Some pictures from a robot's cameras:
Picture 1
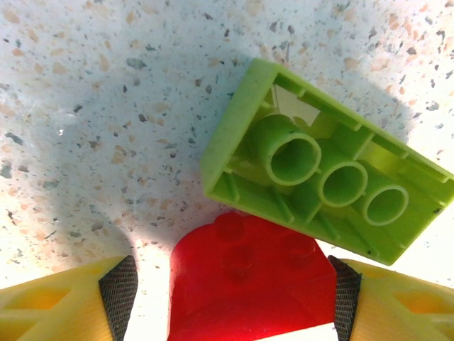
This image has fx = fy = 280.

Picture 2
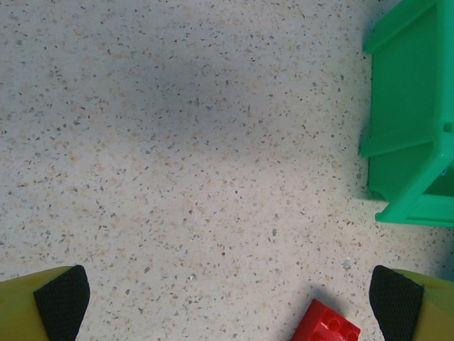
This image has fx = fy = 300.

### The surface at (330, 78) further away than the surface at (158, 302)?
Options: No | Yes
Yes

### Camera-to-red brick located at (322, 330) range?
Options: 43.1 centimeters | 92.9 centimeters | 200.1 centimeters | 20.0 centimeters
20.0 centimeters

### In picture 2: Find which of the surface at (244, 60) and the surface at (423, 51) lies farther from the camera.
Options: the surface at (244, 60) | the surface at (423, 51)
the surface at (244, 60)

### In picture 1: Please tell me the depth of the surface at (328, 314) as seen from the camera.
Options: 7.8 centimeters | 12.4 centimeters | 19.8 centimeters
7.8 centimeters

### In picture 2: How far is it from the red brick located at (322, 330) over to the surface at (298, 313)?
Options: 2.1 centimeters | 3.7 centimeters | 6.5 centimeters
2.1 centimeters

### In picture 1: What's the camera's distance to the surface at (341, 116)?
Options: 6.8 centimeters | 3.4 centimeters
6.8 centimeters

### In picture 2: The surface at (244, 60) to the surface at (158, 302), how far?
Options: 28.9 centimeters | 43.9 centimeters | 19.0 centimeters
19.0 centimeters

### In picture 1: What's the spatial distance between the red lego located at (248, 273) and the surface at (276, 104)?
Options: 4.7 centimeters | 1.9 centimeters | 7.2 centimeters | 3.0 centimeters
4.7 centimeters

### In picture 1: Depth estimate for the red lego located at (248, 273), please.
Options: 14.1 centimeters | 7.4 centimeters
7.4 centimeters

